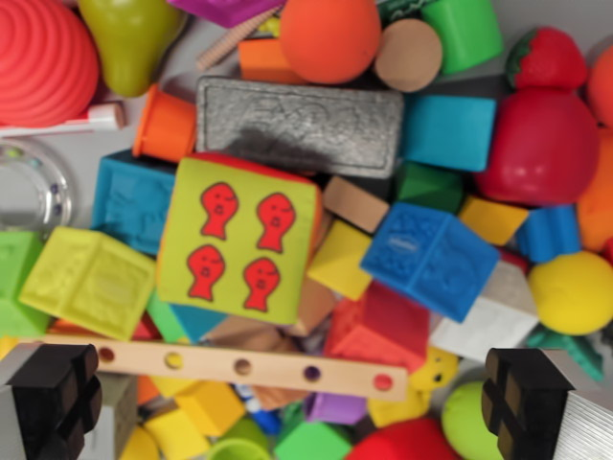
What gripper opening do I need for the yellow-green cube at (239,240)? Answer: My estimate is 3.0 inches.
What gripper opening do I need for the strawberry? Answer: My estimate is 1.9 inches.
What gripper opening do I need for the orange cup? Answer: My estimate is 1.4 inches.
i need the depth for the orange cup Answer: Around 12.2 inches.
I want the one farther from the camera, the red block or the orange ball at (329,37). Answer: Farther: the red block
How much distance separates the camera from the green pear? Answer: It's roughly 11.4 inches from the lens.
